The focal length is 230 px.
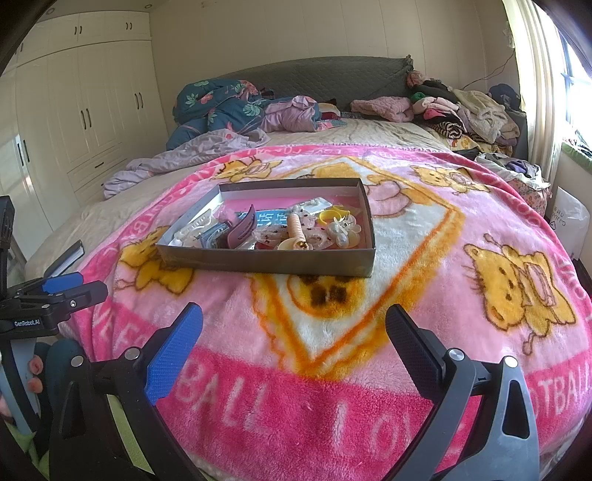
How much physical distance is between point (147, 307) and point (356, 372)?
0.272m

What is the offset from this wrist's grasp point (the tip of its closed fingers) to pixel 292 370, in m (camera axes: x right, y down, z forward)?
(-0.003, 0.080, 0.056)

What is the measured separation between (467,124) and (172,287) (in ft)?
6.145

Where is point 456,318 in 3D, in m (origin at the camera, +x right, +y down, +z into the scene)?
(0.173, 0.079, 0.186)

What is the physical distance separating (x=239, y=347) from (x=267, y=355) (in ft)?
0.098

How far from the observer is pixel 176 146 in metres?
1.177

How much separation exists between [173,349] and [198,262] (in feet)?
0.750

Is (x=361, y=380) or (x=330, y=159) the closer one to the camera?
(x=361, y=380)

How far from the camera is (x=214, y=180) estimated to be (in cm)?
61.2

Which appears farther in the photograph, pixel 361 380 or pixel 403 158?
pixel 403 158

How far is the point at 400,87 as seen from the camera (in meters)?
1.478

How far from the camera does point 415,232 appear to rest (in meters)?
0.308

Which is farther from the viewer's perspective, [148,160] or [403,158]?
[148,160]

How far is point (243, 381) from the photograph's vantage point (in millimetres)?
179

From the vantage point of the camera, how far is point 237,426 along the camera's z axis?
147 millimetres

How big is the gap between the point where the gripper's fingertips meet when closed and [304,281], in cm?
13.5

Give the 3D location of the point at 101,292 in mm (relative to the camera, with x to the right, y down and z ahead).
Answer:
(-158, 41, 135)

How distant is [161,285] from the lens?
0.941ft

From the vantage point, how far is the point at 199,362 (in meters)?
0.196

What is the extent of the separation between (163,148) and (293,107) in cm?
217.3

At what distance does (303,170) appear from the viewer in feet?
1.876

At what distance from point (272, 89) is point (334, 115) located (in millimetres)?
734

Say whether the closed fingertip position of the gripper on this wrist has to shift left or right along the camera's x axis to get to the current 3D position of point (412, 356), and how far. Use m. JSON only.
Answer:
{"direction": "right", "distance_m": 0.048}

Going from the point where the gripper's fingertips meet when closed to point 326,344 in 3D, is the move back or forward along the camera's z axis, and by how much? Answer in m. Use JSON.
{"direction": "forward", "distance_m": 0.073}

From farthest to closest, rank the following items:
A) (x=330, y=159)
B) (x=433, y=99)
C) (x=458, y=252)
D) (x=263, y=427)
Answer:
(x=433, y=99), (x=330, y=159), (x=458, y=252), (x=263, y=427)

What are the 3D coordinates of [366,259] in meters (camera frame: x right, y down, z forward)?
(0.080, 0.018, 0.240)

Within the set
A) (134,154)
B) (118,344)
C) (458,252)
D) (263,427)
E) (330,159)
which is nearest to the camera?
(263,427)
